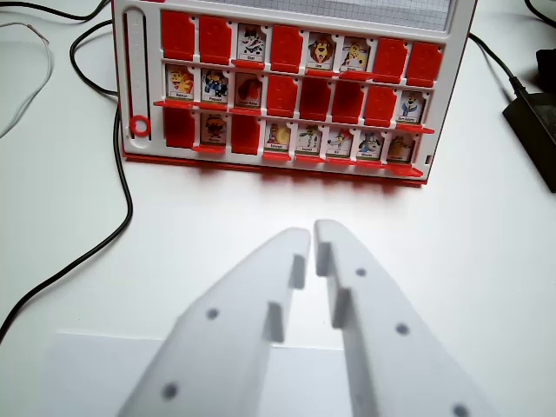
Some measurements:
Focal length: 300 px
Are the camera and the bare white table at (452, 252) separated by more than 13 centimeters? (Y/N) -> Y
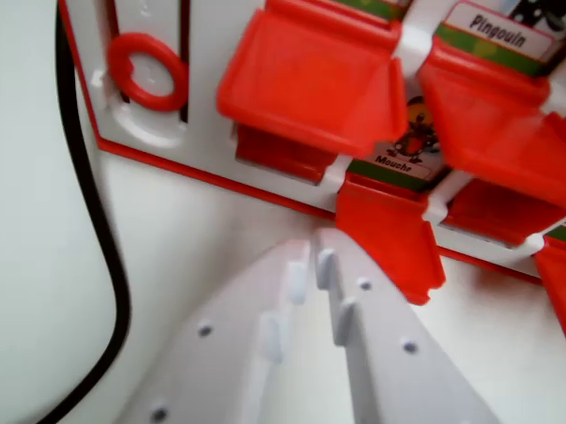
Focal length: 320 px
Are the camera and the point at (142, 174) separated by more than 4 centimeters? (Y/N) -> Y
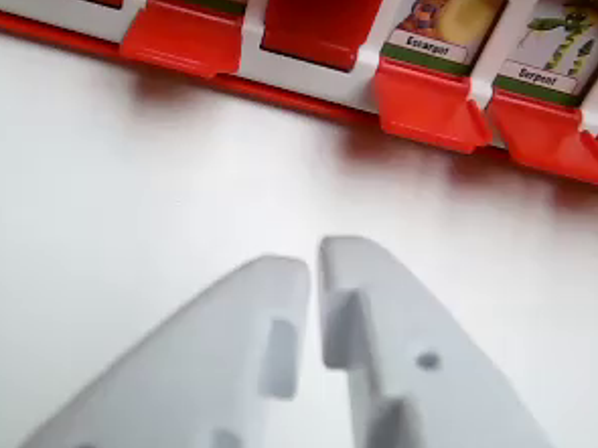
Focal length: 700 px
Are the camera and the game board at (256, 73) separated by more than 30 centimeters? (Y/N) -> N
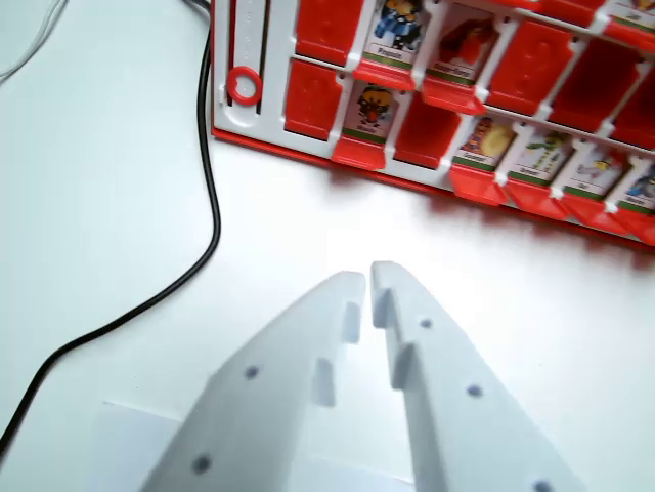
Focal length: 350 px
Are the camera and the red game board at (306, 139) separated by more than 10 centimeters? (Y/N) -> Y
